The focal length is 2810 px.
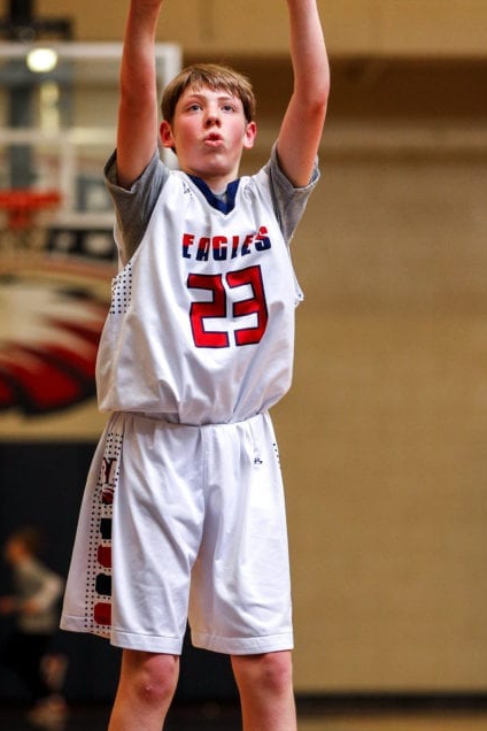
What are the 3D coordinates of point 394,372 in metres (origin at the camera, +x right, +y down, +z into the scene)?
(1.19, 0.06, 22.09)

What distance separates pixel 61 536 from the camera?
828 inches

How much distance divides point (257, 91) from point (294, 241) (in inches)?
49.7

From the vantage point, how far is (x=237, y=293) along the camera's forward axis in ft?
18.5

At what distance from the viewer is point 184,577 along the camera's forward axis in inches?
218

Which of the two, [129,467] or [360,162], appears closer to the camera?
[129,467]

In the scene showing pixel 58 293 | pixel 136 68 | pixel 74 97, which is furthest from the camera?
pixel 58 293

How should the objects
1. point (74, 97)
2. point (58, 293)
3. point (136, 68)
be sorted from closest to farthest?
point (136, 68), point (74, 97), point (58, 293)

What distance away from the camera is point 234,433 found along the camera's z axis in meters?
5.65

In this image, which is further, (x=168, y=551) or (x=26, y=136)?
(x=26, y=136)

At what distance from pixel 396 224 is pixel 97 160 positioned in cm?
494

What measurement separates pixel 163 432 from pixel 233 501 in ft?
0.64

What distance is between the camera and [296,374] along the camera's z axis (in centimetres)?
2207

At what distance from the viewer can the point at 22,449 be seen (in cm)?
2123

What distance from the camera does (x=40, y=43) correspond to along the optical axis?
17880 mm

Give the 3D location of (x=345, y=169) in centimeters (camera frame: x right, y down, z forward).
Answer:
(80, -154, 2215)

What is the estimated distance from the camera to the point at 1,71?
1769cm

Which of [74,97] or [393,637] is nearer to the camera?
[74,97]

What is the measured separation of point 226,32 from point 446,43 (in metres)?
1.63

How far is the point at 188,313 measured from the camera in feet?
18.3

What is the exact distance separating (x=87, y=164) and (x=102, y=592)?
12293mm

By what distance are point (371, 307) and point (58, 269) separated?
2.50m

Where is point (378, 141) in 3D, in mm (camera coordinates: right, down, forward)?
(1062, -1758, 22128)
